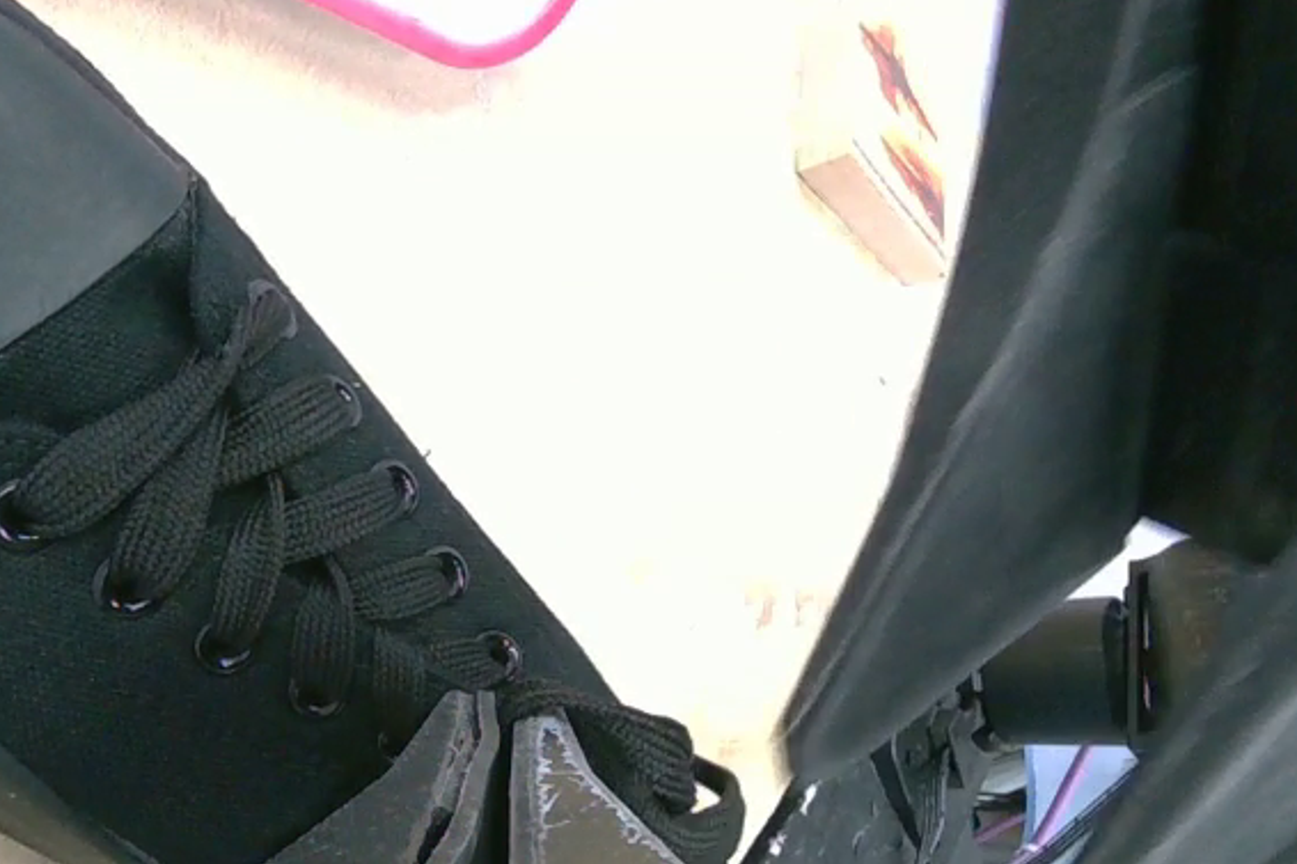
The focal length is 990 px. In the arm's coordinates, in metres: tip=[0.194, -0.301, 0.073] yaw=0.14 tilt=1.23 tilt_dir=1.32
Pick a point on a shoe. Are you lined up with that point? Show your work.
Shoe: at (74, 525)
Where the gripper would land if lowered straight down: (273, 728)
Offset right in the image ≈ -0.058 m
Offset up in the image ≈ 0.022 m
Image right, in the arm's axes = (cos(yaw), sin(yaw)) = (cos(0.14), sin(0.14)) = (0.990, 0.140)
Image up, in the arm's axes = (-sin(yaw), cos(yaw)) = (-0.140, 0.990)
Move = offset right × image right + offset up × image up = -0.058 × (0.990, 0.140) + 0.022 × (-0.140, 0.990) = (-0.061, 0.014) m
Goal = tip + move = (0.194, -0.301) + (-0.061, 0.014) = (0.133, -0.287) m
Length of the move = √((-0.061)² + 0.014²) = 0.063 m
Lined up (within 0.02 m)? 0.063 ≥ 0.02, so no
